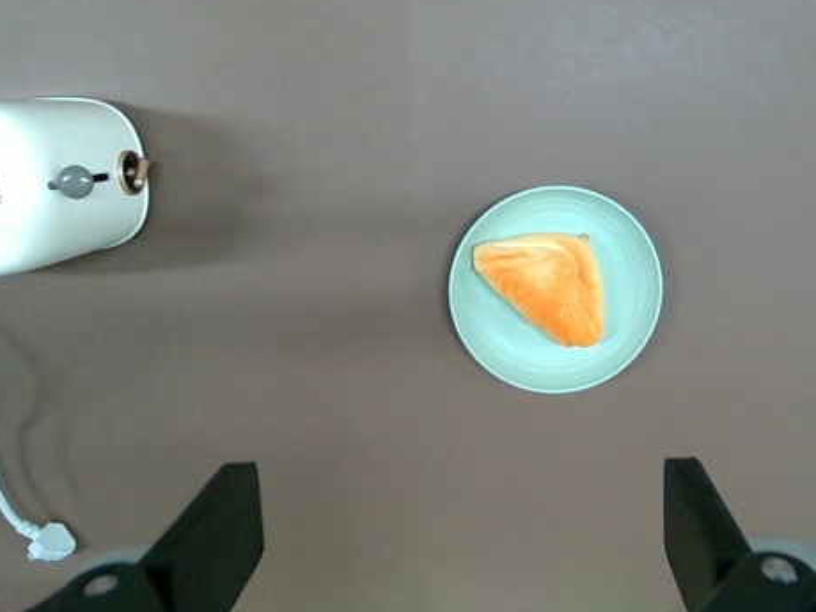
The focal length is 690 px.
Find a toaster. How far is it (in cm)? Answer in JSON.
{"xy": [25, 192], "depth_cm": 47.8}
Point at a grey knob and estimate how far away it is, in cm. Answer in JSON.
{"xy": [71, 181], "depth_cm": 49.0}
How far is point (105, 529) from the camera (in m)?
0.686
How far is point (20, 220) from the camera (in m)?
0.480
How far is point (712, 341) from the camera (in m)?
0.673
